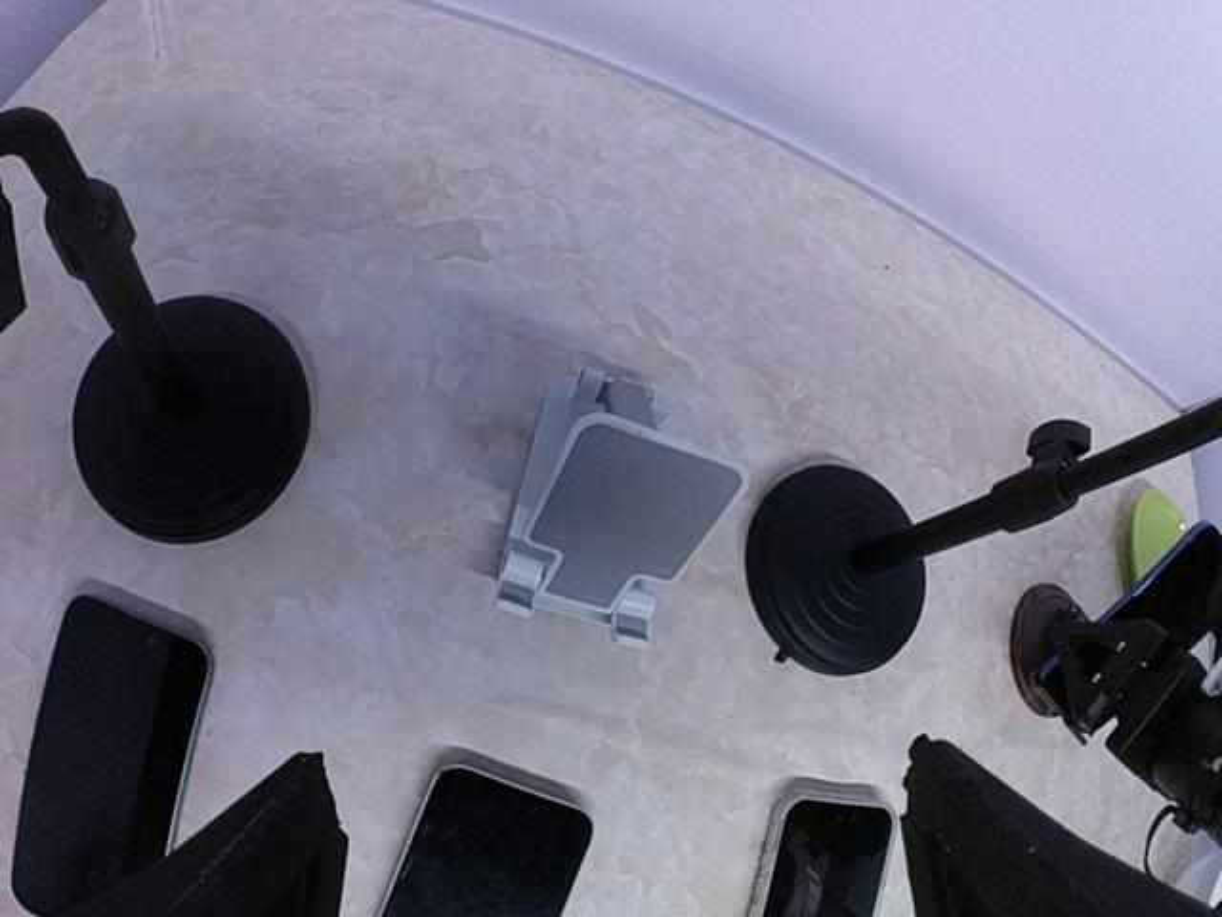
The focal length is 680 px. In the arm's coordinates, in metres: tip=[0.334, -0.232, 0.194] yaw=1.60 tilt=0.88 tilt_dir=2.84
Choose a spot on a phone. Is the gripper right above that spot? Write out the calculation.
Phone: at (493, 849)
Going straight down, the gripper lands at: (454, 734)
Offset right in the image ≈ 0.015 m
Offset up in the image ≈ -0.048 m
Image right, in the arm's axes = (cos(yaw), sin(yaw)) = (cos(1.60), sin(1.60)) = (-0.029, 1.000)
Image up, in the arm's axes = (-sin(yaw), cos(yaw)) = (-1.000, -0.029)
Move = offset right * image right + offset up * image up = 0.015 * (-0.029, 1.000) + (-0.048) * (-1.000, -0.029) = (0.048, 0.016) m
New position = tip + move = (0.334, -0.232) + (0.048, 0.016) = (0.382, -0.216) m
Distance to move = sqrt(0.048^2 + 0.016^2) = 0.051 m
Lined up (within 0.02 m)? 0.051 >= 0.02, so no
